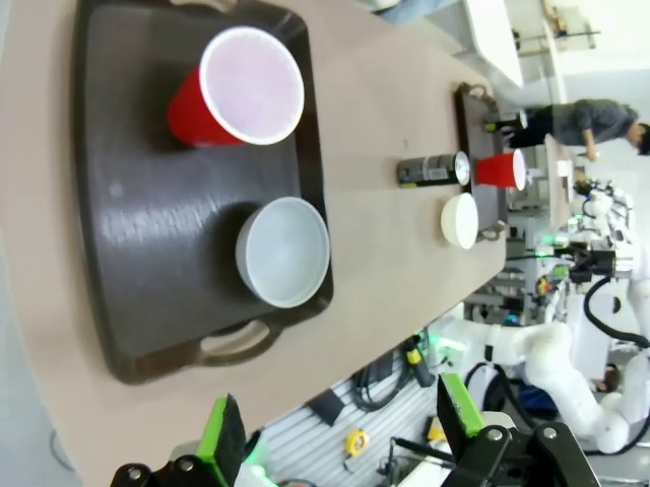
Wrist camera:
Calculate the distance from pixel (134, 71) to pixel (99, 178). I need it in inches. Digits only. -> 4.3
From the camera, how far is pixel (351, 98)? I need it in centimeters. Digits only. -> 54.1
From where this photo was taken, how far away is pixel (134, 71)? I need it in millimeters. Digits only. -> 293
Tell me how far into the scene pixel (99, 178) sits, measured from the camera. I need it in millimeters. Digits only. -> 283
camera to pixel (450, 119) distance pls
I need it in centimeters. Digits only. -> 80.4
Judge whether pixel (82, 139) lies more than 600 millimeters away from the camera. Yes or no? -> no
